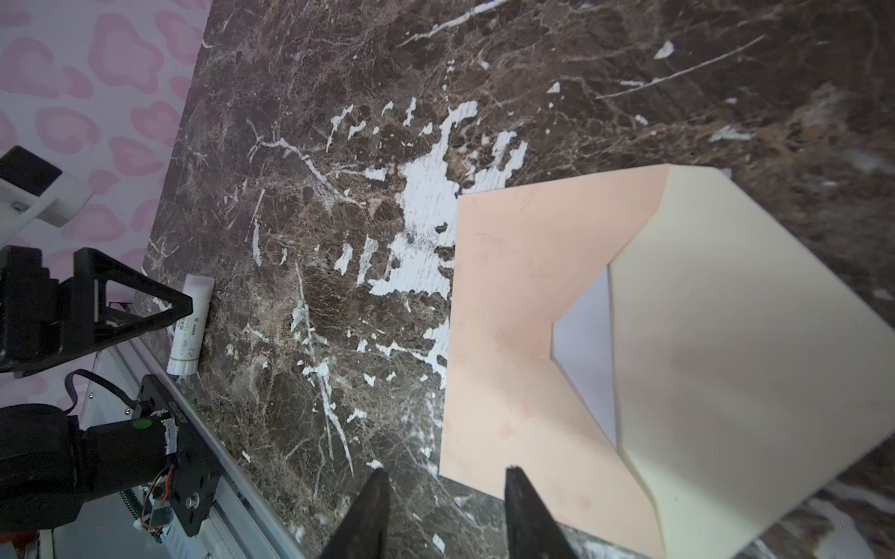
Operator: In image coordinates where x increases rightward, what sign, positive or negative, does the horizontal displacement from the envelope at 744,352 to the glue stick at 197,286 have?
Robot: Negative
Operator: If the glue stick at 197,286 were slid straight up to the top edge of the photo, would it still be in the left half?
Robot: Yes
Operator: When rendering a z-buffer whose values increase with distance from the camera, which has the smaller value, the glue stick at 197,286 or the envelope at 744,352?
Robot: The envelope
